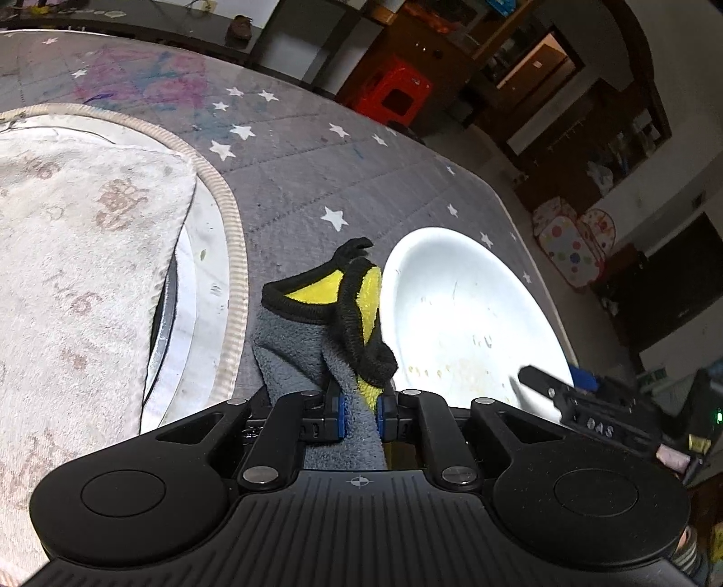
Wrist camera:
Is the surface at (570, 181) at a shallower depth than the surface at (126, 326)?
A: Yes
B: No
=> B
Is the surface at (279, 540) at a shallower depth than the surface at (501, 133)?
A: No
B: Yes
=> B
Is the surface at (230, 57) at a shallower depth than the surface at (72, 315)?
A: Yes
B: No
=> B
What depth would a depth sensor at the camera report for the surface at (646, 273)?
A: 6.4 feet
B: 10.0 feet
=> B
